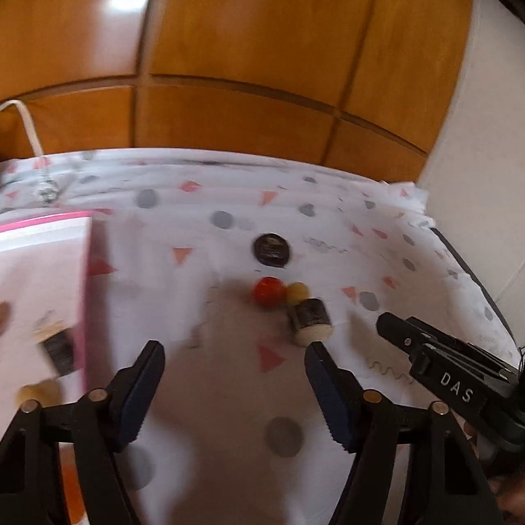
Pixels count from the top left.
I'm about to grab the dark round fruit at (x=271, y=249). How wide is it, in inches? 1.7 inches
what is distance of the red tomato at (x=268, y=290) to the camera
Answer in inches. 8.5 inches
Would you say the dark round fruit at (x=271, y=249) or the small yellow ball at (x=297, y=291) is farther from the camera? the dark round fruit
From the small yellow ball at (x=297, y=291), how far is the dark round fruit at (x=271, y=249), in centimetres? 5.8 centimetres
